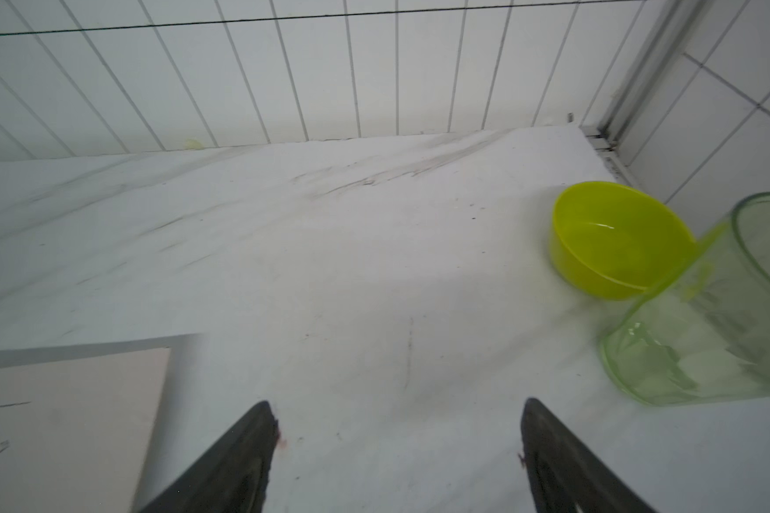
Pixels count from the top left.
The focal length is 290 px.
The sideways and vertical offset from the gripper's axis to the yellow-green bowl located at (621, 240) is 22.2 cm right and 3.4 cm down.
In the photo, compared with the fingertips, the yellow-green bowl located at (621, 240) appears higher.
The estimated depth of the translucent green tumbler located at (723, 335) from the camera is 14.6 cm.
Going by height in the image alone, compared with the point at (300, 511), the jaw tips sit higher.
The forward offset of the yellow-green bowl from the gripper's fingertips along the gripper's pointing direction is 20.3 cm.
